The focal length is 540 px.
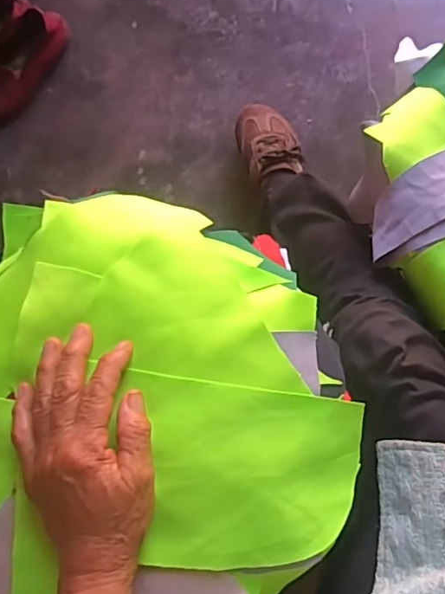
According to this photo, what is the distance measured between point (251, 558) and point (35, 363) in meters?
0.21

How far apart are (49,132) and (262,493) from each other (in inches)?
32.46

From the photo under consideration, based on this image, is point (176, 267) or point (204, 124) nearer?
point (176, 267)

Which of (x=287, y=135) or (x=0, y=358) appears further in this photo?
(x=287, y=135)

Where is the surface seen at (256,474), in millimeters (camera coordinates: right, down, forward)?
(25, 125, 381)

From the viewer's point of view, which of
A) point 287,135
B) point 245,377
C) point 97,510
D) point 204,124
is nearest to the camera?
point 97,510

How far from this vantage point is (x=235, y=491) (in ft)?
1.24

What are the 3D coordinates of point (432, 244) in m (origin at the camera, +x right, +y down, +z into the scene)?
(0.209, -0.052, 0.517)

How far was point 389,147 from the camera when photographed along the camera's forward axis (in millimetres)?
541

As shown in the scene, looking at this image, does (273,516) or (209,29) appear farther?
(209,29)

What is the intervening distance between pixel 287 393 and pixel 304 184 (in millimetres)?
414

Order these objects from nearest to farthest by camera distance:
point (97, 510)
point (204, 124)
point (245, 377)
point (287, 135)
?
point (97, 510), point (245, 377), point (287, 135), point (204, 124)

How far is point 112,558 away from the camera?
0.35 meters

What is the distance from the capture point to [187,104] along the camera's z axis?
96.1 cm

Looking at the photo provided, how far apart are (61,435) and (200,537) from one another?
118 millimetres

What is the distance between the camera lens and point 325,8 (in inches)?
36.51

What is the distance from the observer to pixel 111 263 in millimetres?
420

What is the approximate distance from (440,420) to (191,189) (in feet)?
2.02

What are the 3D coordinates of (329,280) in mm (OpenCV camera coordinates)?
(122, -18, 602)

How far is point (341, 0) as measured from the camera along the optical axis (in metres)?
0.93

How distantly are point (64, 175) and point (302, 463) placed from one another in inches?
29.88

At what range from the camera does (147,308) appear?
0.40 metres

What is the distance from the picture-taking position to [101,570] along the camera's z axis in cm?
34.6
